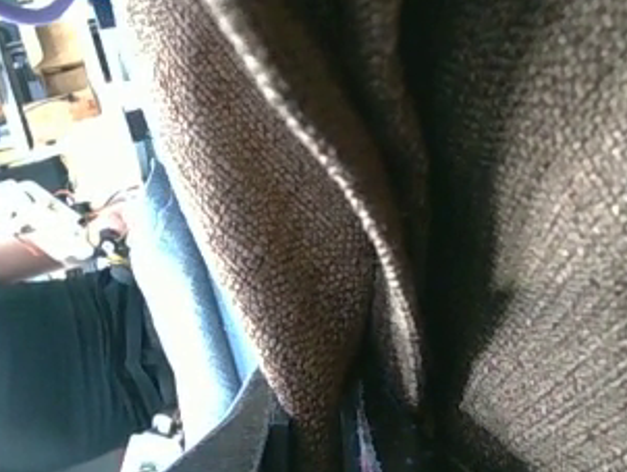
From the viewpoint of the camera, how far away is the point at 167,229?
62.7 centimetres

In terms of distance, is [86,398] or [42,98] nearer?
[86,398]

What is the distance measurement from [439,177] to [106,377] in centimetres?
102.7

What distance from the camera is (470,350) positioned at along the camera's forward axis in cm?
10.6

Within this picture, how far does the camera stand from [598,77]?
7.3cm

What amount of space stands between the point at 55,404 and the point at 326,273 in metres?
1.001

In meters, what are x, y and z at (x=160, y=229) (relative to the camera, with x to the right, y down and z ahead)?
(-0.117, -0.004, 0.629)

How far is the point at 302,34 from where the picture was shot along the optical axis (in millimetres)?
88

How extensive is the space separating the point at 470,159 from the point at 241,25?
3.1 cm

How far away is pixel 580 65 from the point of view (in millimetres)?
74

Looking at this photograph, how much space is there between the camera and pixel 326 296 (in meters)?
0.112

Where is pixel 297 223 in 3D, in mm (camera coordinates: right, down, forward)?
(-2, -2, 110)

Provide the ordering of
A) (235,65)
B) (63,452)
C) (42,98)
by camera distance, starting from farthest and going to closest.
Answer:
(42,98) > (63,452) > (235,65)

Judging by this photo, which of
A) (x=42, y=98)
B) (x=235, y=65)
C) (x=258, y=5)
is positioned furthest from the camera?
(x=42, y=98)

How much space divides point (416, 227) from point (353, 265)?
13 millimetres

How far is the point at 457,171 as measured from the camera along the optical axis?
98 millimetres

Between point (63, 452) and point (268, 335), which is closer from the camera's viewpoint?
point (268, 335)

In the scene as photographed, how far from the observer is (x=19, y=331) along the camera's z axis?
1023 millimetres

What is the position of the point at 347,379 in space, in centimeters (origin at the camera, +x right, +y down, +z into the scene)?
(0.5, 2.1, 11.6)

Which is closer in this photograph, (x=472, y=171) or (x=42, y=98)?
(x=472, y=171)

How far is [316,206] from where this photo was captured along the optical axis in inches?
4.34

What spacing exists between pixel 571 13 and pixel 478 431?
5.9cm
